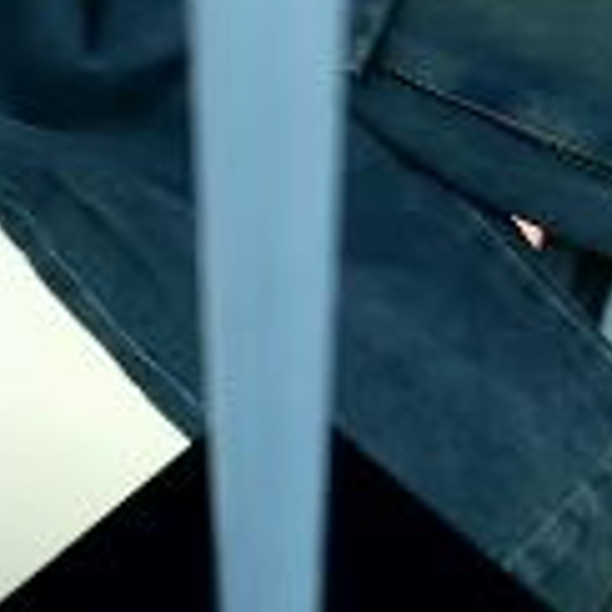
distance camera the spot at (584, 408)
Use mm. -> 406 millimeters
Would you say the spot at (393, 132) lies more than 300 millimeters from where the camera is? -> yes
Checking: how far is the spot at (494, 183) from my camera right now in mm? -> 394 millimeters
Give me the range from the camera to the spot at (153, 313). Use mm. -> 377 millimeters
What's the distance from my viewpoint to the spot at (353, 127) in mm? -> 393 millimeters
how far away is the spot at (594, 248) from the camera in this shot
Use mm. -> 399 millimeters
